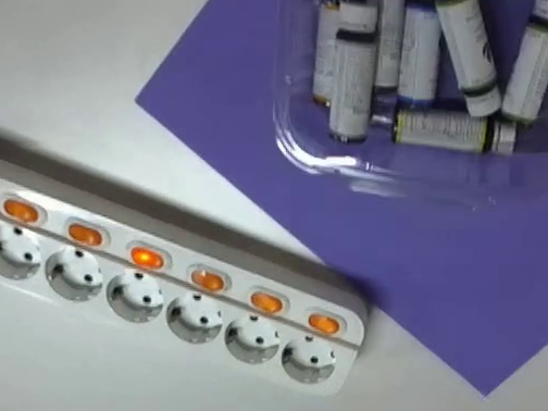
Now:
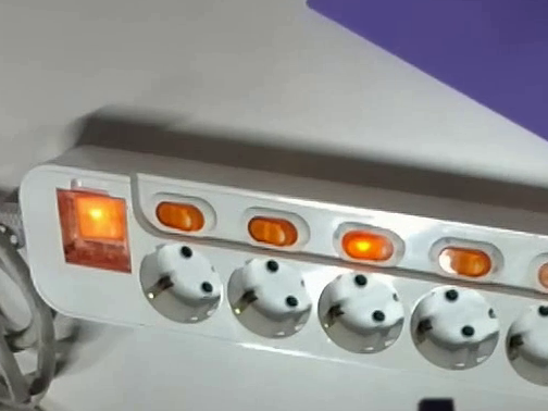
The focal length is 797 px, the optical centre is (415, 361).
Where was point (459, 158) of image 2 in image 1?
[216, 213]
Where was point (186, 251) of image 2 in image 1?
[18, 230]
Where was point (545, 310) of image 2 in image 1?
[253, 317]
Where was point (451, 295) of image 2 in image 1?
[196, 297]
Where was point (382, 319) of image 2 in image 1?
[149, 301]
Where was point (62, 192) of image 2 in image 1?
out of view
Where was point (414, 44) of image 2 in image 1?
[200, 141]
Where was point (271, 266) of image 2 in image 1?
[78, 253]
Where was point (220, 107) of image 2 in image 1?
[61, 142]
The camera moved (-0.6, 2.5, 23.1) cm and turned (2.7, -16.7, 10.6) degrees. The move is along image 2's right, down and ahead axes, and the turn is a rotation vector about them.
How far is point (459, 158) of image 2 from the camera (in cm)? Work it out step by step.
Same point in image 1: (216, 213)
Lens distortion: small
Corrected for the turn = (216, 213) rotated by (-2.7, 16.7, -10.6) degrees = (432, 272)
Disparity in y = 272 - 158 = 114 px
Pixels from centre = 272 - 361 = -89 px
Depth = (focal length * move down - pixels from centre * move ahead) / disparity = (797 * 2.5 - (-89) * 23.1) / 114 = (1992.5 - (-2055.9)) / 114 = 4048.4 / 114 = 35.5 cm
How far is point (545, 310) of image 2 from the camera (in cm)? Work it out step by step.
Same point in image 1: (253, 317)
Lens distortion: small
Corrected for the turn = (253, 317) rotated by (-2.7, 16.7, -10.6) degrees = (485, 364)
Disparity in x = 485 - 545 = -60 px
Pixels from centre = 485 - 415 = 70 px
Depth = (focal length * move right - pixels from centre * move ahead) / disparity = (797 * (-0.6) - 70 * 23.1) / (-60) = (-478.2 - 1617) / (-60) = -2095.2 / (-60) = 34.9 cm
